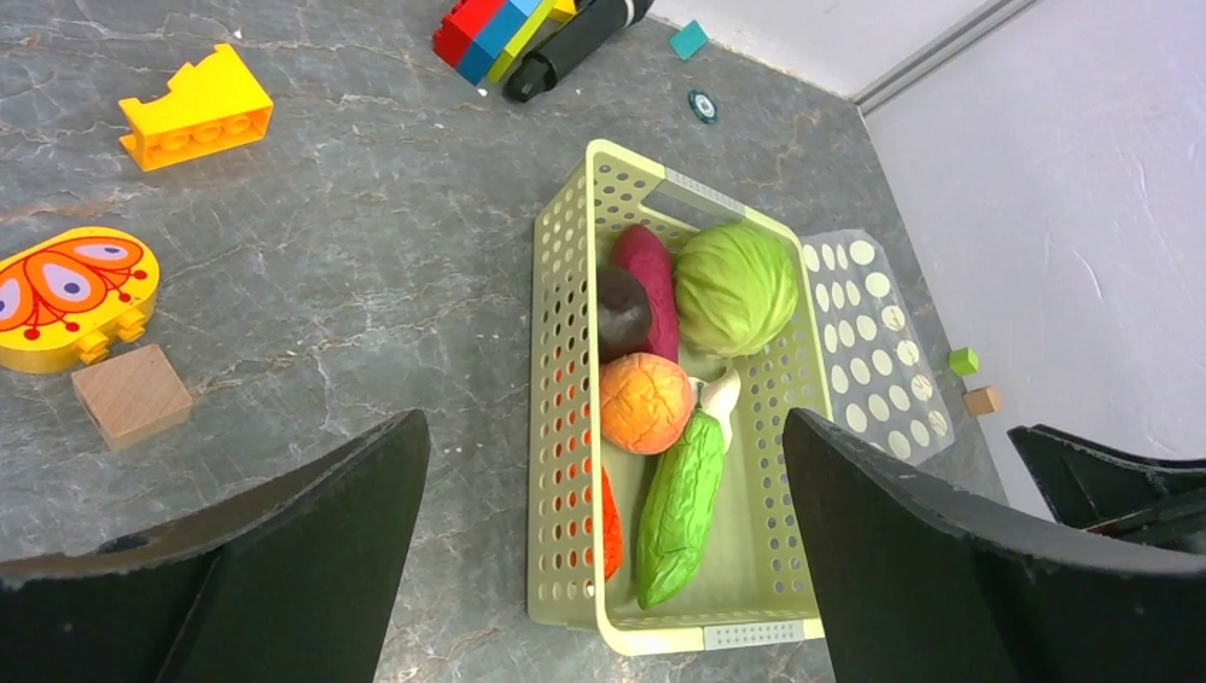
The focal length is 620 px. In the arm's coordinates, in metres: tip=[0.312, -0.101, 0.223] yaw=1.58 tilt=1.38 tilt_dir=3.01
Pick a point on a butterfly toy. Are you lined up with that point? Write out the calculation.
Butterfly toy: at (81, 281)
Spot straight below the gripper: (364, 534)
Offset right in the picture ≈ -0.135 m
Offset up in the picture ≈ 0.083 m
Picture right, in the arm's axes = (cos(yaw), sin(yaw)) = (cos(1.58), sin(1.58)) = (-0.009, 1.000)
Picture up, in the arm's axes = (-sin(yaw), cos(yaw)) = (-1.000, -0.009)
Move = offset right × picture right + offset up × picture up = -0.135 × (-0.009, 1.000) + 0.083 × (-1.000, -0.009) = (-0.082, -0.136) m
Target = tip + move = (0.312, -0.101) + (-0.082, -0.136) = (0.230, -0.237) m
Length of the move = √((-0.082)² + (-0.136)²) = 0.159 m
Lined up (within 0.02 m)? 0.159 ≥ 0.02, so no
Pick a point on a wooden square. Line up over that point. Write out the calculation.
Wooden square: at (131, 392)
Spot straight below the gripper: (364, 534)
Offset right in the picture ≈ -0.108 m
Offset up in the picture ≈ 0.043 m
Picture right, in the arm's axes = (cos(yaw), sin(yaw)) = (cos(1.58), sin(1.58)) = (-0.009, 1.000)
Picture up, in the arm's axes = (-sin(yaw), cos(yaw)) = (-1.000, -0.009)
Move = offset right × picture right + offset up × picture up = -0.108 × (-0.009, 1.000) + 0.043 × (-1.000, -0.009) = (-0.042, -0.108) m
Target = tip + move = (0.312, -0.101) + (-0.042, -0.108) = (0.270, -0.209) m
Length of the move = √((-0.042)² + (-0.108)²) = 0.116 m
Already lined up (within 0.02 m)? 0.116 ≥ 0.02, so no
